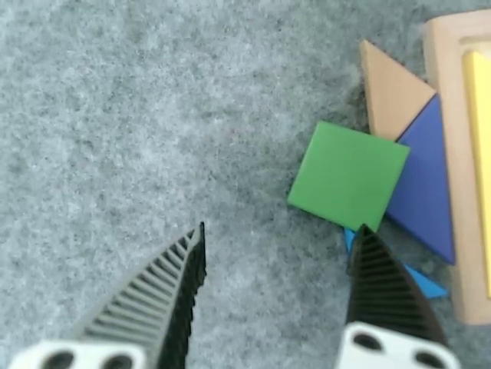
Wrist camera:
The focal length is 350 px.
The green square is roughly 3.4 centimetres across.
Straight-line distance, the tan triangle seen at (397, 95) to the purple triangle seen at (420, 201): 4.1 centimetres.
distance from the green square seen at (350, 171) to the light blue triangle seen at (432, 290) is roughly 5.6 centimetres
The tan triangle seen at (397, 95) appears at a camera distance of 13.5 centimetres.
